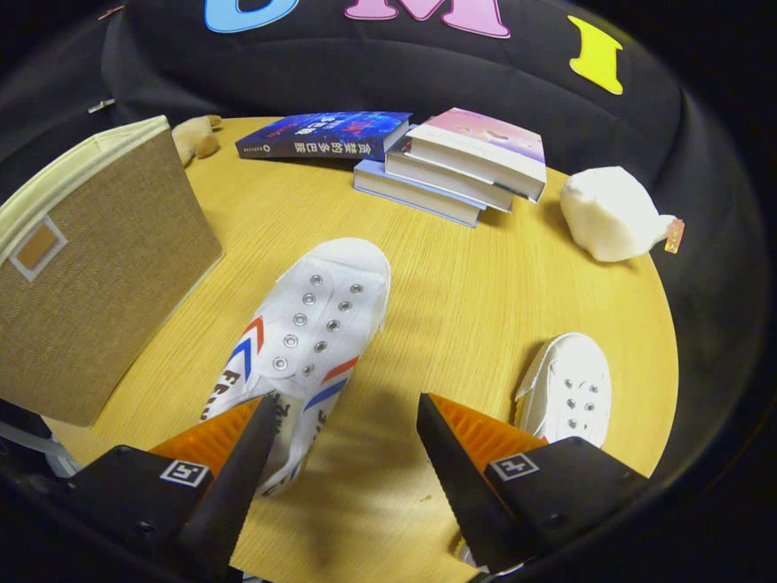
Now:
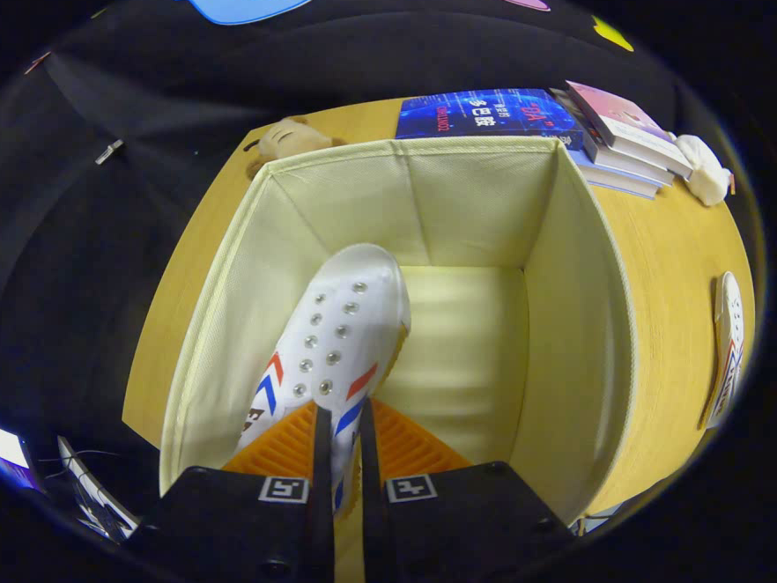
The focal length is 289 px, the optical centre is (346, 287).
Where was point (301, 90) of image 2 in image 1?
[243, 96]
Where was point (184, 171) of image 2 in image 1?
hidden
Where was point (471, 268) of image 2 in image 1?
hidden
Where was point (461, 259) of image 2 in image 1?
hidden
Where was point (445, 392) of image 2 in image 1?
hidden
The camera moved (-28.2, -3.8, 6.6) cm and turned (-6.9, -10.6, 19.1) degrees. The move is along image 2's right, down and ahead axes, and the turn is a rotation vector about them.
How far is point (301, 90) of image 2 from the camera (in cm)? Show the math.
In image 1: (243, 96)
Lens distortion: too large to triangulate
Estimated depth: about 54.9 cm
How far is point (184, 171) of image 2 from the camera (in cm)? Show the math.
In image 1: hidden, so can't triangulate
Estimated depth: about 80.5 cm
